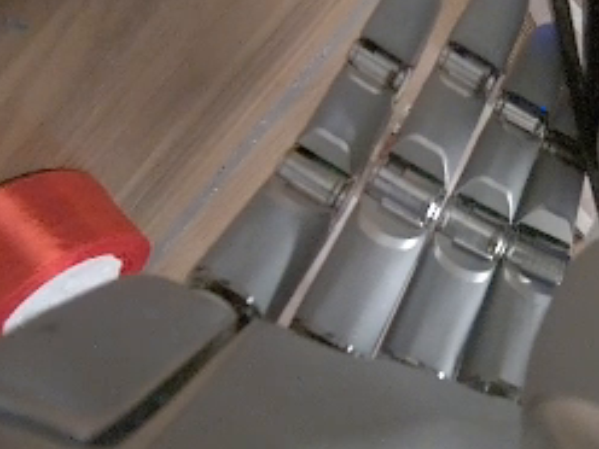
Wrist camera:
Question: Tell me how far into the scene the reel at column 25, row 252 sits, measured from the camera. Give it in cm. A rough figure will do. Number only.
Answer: 27

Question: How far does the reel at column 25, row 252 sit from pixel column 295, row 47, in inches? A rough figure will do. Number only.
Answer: 7

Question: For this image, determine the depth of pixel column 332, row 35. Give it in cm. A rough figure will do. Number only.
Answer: 38

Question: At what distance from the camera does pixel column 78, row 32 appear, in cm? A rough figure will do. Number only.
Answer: 24

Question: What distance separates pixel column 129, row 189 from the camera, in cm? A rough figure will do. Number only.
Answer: 35

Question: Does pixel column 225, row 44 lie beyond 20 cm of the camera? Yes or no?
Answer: yes

